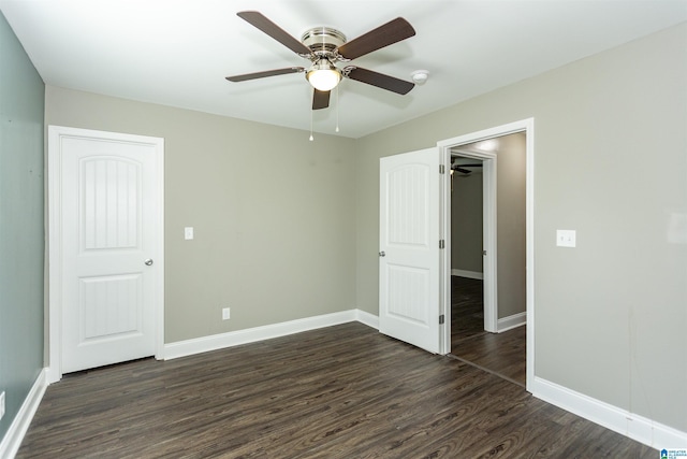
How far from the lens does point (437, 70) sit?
2588 mm

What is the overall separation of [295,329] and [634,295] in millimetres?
3251

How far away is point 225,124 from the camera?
367 cm

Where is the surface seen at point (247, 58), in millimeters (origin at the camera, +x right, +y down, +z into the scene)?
(-681, -1209, 2391)

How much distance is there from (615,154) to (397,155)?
6.79ft

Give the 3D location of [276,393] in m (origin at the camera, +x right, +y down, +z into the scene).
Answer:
(-0.53, 1.31, 2.68)

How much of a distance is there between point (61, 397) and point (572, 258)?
4.01 meters

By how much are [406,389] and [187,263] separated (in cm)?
243

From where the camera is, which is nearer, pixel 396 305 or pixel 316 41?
pixel 316 41

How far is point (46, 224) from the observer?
2824mm

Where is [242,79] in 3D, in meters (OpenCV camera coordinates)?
(-0.62, -0.92, 2.07)

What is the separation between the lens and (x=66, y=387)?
277cm

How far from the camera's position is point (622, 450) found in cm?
201

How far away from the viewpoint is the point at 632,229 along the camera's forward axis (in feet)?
7.07

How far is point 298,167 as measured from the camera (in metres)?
4.19

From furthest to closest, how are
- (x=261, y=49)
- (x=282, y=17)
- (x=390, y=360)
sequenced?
(x=390, y=360)
(x=261, y=49)
(x=282, y=17)

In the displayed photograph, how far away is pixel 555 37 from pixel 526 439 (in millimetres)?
2525

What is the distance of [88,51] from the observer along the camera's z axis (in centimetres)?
230

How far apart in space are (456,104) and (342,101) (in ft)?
3.64

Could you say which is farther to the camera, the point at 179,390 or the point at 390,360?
the point at 390,360

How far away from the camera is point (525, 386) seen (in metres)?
2.77

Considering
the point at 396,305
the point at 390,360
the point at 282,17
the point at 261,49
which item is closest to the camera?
the point at 282,17
